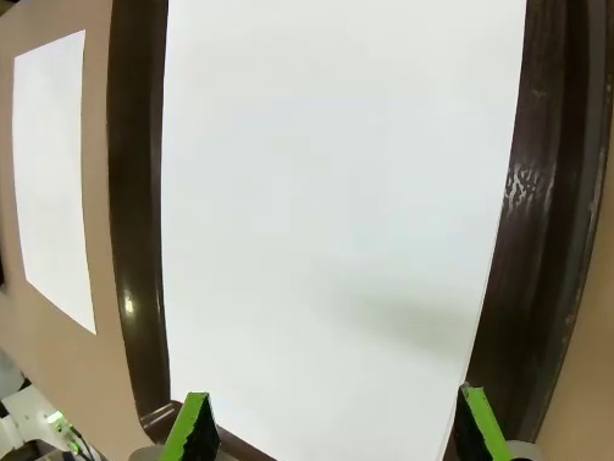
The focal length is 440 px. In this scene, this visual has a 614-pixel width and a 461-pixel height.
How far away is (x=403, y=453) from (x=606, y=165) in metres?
0.175

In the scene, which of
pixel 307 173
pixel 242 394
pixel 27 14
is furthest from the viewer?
pixel 27 14

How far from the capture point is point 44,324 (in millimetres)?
513

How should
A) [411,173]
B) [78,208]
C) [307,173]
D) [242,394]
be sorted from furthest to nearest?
[78,208] → [242,394] → [307,173] → [411,173]

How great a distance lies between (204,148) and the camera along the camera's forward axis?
255mm

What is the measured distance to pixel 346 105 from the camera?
19.7 cm

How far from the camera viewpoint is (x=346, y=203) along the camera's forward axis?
206mm

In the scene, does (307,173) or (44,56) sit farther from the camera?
(44,56)

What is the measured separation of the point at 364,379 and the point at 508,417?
0.077m

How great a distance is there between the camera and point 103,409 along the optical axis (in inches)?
17.87

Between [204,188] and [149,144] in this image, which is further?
[149,144]

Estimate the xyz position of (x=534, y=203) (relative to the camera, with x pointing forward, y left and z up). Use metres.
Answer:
(0.157, -0.089, 0.012)

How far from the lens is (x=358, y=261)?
0.208 metres

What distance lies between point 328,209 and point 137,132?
156mm

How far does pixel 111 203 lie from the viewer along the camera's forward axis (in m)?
0.288

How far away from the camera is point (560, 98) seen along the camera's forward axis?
14.3cm

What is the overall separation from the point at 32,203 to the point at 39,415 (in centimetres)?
61.9

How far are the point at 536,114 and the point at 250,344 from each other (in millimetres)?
203

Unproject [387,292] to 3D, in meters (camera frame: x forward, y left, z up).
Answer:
(0.202, -0.037, -0.029)

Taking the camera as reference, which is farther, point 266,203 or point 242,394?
point 242,394

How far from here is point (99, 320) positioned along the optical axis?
0.400 meters

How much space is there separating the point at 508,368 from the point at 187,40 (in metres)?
0.251

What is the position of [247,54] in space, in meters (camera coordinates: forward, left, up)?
(0.224, 0.033, 0.095)
